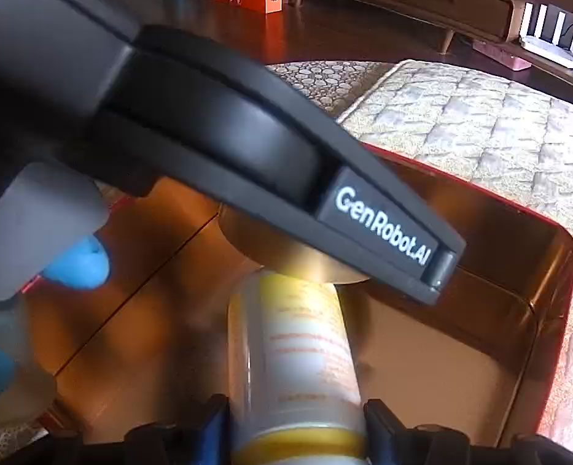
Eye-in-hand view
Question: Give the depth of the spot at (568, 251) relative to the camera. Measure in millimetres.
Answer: About 171 mm.

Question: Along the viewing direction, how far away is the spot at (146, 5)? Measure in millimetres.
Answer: Estimated at 2394 mm.

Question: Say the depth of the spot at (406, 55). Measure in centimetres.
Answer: I'd estimate 164.7 cm.

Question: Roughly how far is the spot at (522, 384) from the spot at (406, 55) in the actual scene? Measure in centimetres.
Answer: Somewhere around 169.7 cm.

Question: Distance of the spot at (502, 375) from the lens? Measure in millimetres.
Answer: Its depth is about 189 mm.

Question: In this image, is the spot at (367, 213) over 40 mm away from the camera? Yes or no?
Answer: Yes

